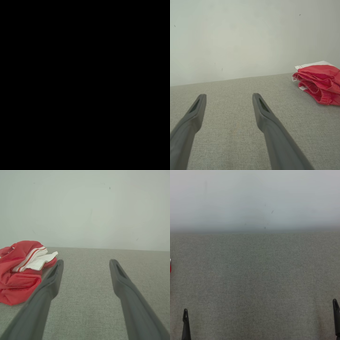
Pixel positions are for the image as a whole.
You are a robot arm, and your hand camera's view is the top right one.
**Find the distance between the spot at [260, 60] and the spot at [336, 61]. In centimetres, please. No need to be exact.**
37 cm

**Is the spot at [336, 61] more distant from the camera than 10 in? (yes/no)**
yes

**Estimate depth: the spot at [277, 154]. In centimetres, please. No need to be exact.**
6 cm

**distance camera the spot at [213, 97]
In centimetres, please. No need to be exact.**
33 cm

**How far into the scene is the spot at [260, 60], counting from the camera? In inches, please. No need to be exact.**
24 in

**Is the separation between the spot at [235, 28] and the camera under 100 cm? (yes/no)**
yes

